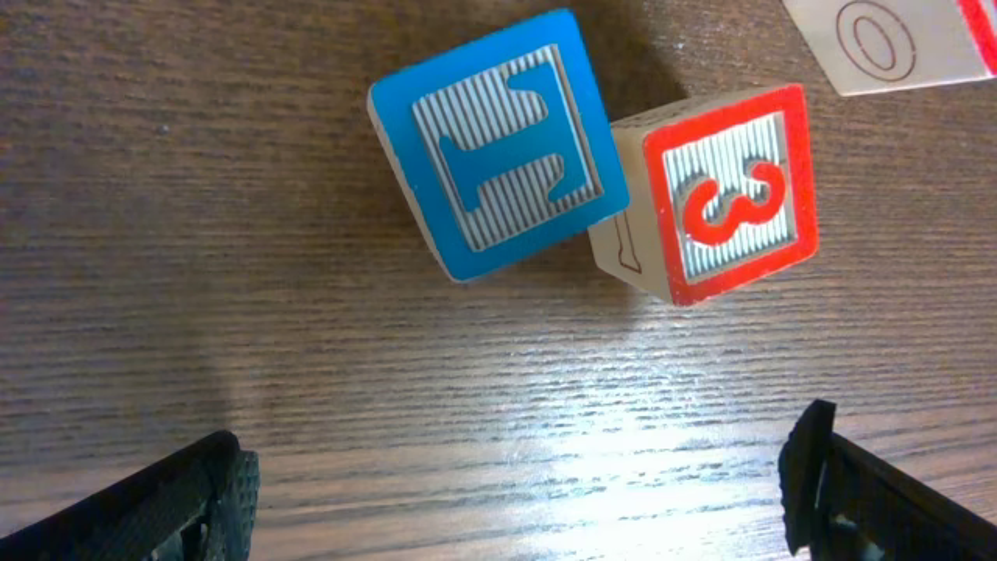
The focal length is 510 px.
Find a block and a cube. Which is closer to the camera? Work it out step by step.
Block: at (489, 117), depth ≈ 7.0 cm
Cube: at (888, 44), depth ≈ 9.7 cm
Depths: 7.0 < 9.7
Closer to the camera: block
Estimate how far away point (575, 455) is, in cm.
12.6
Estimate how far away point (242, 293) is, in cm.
9.7
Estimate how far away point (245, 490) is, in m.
0.09
